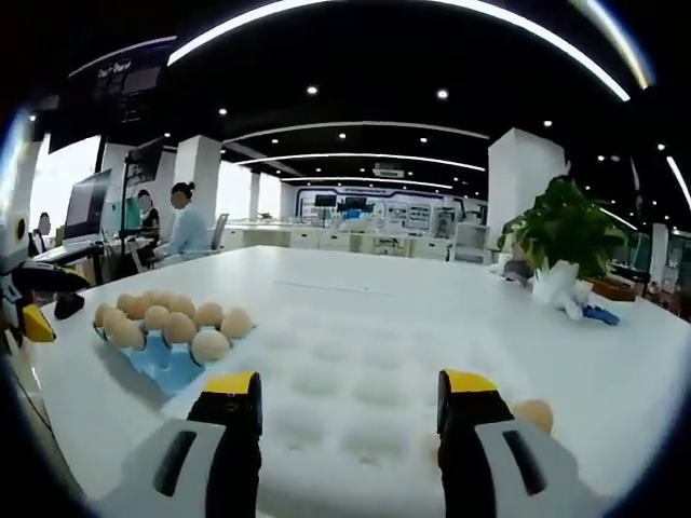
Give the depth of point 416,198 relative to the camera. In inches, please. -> 201.7 in
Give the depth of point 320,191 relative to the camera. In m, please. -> 5.150 m
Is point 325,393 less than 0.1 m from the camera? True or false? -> false
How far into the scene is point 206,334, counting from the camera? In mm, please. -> 192 mm
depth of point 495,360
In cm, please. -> 25.6 cm
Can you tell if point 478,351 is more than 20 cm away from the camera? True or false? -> true
